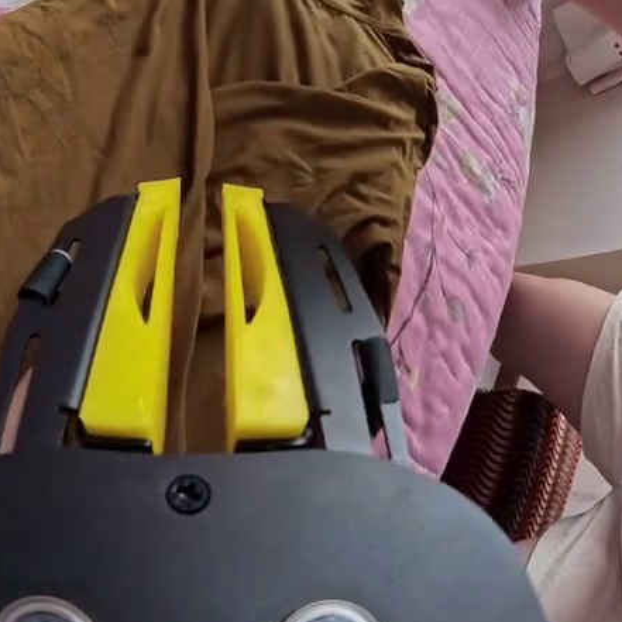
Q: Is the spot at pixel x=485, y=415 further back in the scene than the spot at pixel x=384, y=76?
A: yes
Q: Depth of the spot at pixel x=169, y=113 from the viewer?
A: approx. 211 mm
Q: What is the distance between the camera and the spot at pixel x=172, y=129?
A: approx. 212 mm
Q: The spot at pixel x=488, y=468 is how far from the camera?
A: approx. 643 mm
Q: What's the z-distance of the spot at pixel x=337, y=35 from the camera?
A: approx. 300 mm
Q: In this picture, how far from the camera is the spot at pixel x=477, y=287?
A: approx. 402 mm
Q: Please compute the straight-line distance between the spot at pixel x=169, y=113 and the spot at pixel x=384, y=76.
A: approx. 200 mm
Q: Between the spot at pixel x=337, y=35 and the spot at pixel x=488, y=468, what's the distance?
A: approx. 673 mm
